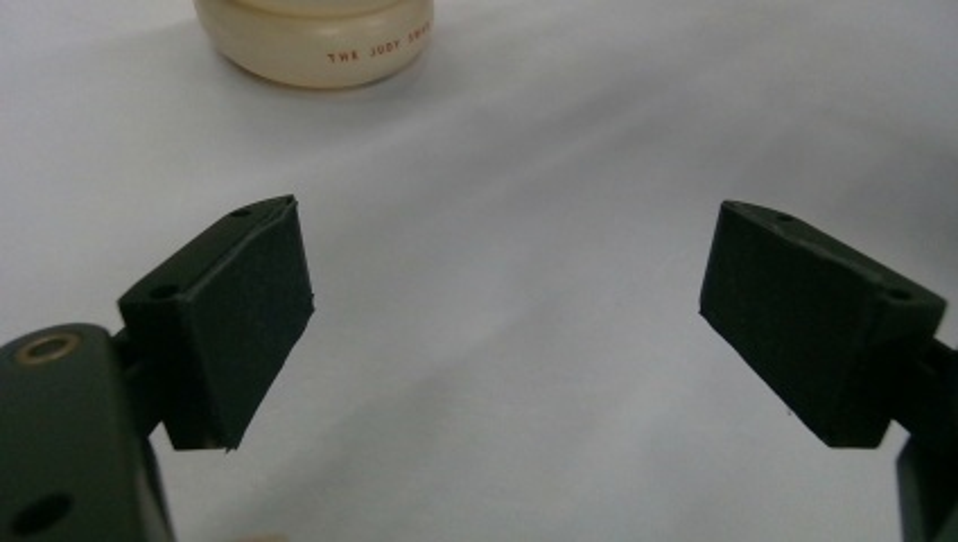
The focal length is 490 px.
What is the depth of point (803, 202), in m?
0.22
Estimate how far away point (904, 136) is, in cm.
25.6
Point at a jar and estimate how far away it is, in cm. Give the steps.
Pixel: (310, 46)
Endpoints: (213, 45), (423, 45)
Span in pixels = 423 − 213 = 210 px
Physical span ≈ 8.7 cm
Depth = focal length × physical span / span in pixels = 490 × 8.7 / 210 = 20.3 cm
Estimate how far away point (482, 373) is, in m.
0.15
